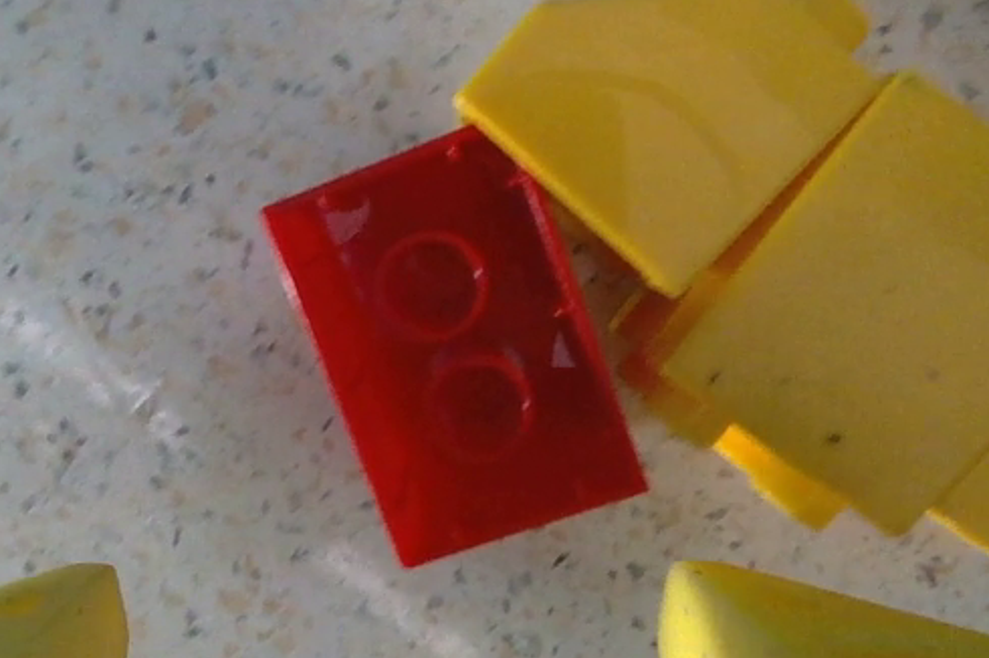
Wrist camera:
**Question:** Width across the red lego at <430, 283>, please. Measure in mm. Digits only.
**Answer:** 31

